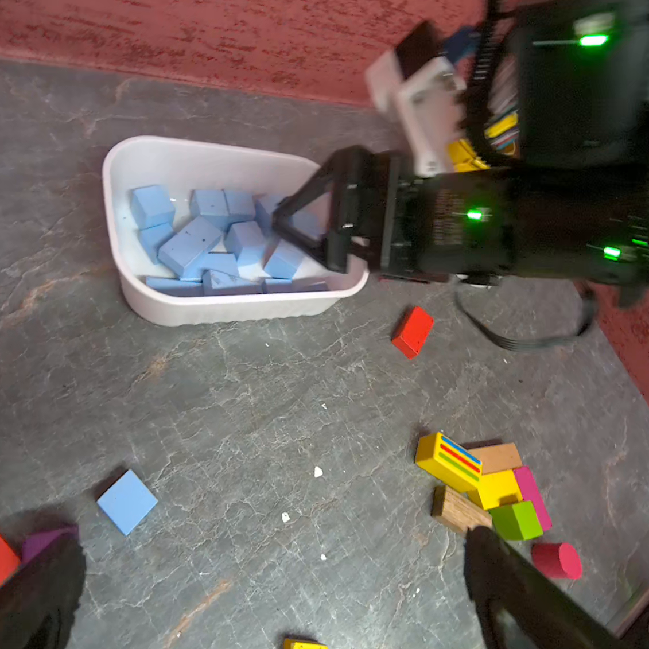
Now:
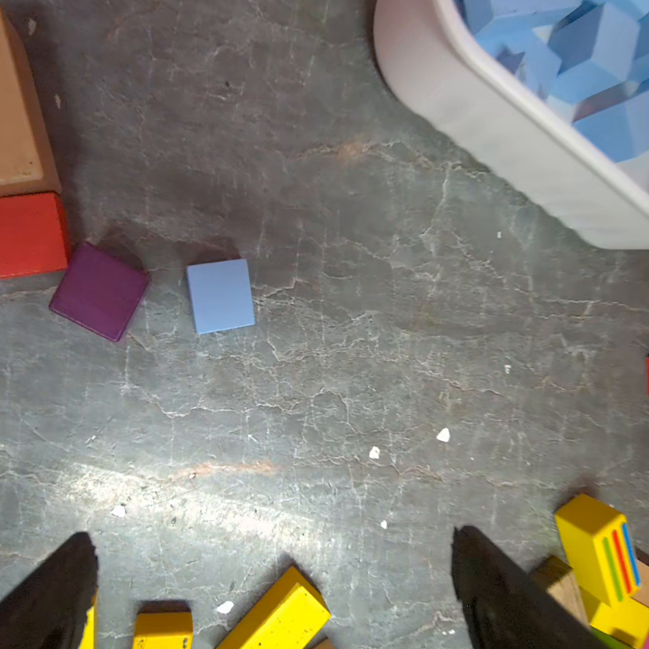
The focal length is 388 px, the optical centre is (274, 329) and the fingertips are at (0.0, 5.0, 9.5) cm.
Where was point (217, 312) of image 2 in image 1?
[131, 512]
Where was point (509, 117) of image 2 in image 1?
[218, 306]
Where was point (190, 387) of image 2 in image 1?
[142, 574]
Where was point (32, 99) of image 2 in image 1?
out of view
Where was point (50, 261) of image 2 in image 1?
[6, 567]
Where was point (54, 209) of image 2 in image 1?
out of view
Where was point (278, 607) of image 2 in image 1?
out of view
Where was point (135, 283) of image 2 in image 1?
[70, 537]
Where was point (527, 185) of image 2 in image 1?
[258, 316]
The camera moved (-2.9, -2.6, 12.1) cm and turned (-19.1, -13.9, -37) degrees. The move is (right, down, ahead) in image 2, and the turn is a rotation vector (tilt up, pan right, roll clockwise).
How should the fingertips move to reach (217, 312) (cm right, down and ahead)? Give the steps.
Same point in image 1: (131, 512)
Lens distortion: small, but non-square pixels can throw off triangulation
Depth ≈ 18.3 cm
Right of the camera = (x - centre x) × depth / focal length = (217 - 274) × 18.3 / 388 = -2.7 cm
Down from the camera = (y - centre y) × depth / focal length = (312 - 329) × 18.3 / 388 = -0.8 cm
From the fingertips = (right, down, depth) - fingertips = (-2.7, -0.8, 18.3) - (0.0, 5.0, 9.5) = (-2.7, -5.8, 8.8) cm
Between the fingers? no
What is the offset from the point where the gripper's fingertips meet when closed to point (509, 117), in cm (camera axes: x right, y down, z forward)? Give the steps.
Same point in image 1: (218, 306)
Lens distortion: small
With the camera's turn undone = (218, 306) rotated by (19.1, 13.9, 37) degrees = (377, 176)
Disparity in x = 377 - 509 = -132 px
Pixels from centre = 377 - 274 = 103 px
Depth = (focal length × move right - pixels from centre × move ahead) / disparity = (388 × (-2.9) - 103 × 12.1) / (-132) = (-1125.2 - 1246.3) / (-132) = -2371.5 / (-132) = 18.0 cm
Right of the camera ≈ 11.0 cm
Down from the camera ≈ -9.2 cm
From the fingertips = (right, down, depth) - fingertips = (11.0, -9.2, 18.0) - (0.0, 5.0, 9.5) = (11.0, -14.2, 8.5) cm
Between the fingers? no
